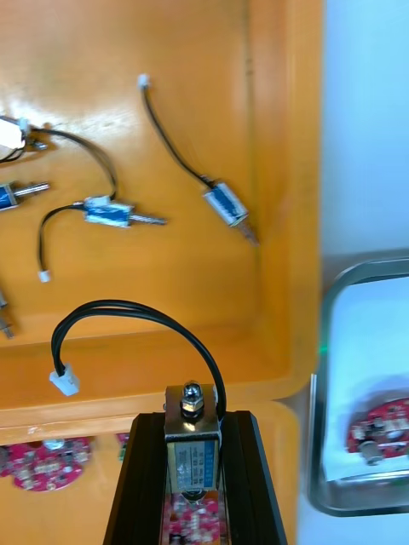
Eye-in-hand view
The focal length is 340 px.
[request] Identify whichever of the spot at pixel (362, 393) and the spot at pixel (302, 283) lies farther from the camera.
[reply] The spot at pixel (362, 393).
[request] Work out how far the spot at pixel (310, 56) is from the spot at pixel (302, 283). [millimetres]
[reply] 109 mm.
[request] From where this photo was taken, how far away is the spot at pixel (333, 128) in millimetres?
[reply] 219 mm.
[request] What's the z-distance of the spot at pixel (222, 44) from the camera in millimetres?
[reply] 198 mm.
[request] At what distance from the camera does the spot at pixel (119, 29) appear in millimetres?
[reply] 193 mm.
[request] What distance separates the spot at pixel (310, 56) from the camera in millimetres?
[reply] 145 mm.
